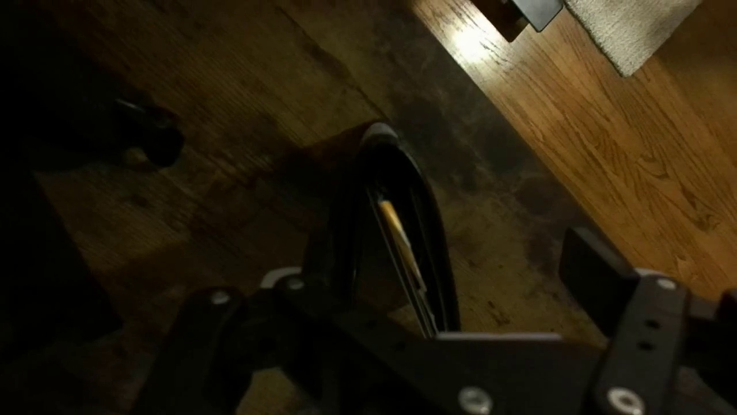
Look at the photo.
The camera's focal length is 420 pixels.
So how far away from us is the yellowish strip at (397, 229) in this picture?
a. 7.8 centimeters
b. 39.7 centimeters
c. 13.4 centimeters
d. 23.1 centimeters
d. 23.1 centimeters
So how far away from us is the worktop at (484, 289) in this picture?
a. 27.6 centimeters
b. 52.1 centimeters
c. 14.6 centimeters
a. 27.6 centimeters
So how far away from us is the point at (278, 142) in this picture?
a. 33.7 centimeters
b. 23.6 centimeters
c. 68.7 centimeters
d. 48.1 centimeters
b. 23.6 centimeters
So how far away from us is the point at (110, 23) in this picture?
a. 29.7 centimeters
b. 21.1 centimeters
b. 21.1 centimeters
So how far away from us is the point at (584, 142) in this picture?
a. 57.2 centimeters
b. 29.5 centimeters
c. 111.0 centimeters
c. 111.0 centimeters
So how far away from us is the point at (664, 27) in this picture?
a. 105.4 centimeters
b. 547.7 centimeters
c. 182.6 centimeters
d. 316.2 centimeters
a. 105.4 centimeters
